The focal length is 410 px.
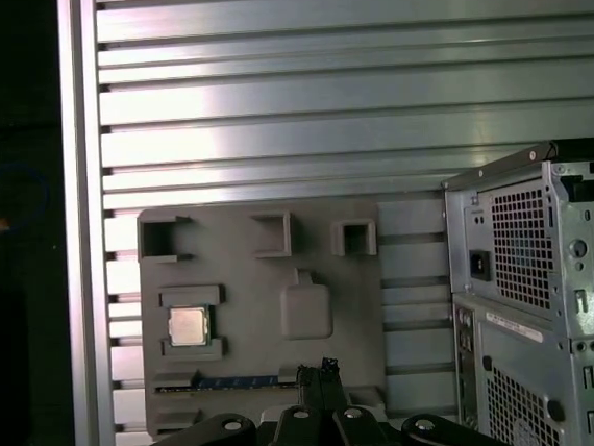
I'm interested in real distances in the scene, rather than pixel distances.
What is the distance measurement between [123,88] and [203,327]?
0.24m

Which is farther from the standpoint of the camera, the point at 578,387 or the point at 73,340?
the point at 73,340

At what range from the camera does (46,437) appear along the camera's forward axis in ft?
3.99

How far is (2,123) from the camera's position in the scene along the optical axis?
1.25 meters

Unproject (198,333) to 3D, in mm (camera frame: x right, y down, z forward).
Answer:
(-86, 97, 360)

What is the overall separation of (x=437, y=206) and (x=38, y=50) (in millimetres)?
1386

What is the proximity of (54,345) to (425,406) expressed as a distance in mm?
1218

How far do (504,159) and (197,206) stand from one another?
0.845 ft

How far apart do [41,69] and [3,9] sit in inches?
8.94

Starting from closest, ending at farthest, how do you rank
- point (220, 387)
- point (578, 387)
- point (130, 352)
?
point (578, 387)
point (220, 387)
point (130, 352)

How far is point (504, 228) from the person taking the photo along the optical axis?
0.30 meters

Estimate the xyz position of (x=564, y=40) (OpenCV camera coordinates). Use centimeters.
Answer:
(25.3, -17.3, 38.6)

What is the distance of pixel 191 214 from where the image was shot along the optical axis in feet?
1.24

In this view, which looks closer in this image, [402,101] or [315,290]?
[315,290]

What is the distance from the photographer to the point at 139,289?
382mm

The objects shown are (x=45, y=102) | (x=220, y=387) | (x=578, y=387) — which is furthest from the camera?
(x=45, y=102)

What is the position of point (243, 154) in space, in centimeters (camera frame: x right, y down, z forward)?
(-5.0, -6.4, 38.5)

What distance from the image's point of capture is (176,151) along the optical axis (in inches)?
15.22

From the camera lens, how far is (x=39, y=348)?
48.25 inches

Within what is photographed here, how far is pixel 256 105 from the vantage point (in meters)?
0.39

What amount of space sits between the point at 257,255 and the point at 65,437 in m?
1.26

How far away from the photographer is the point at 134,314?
0.38 meters

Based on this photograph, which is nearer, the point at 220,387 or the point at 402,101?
the point at 220,387
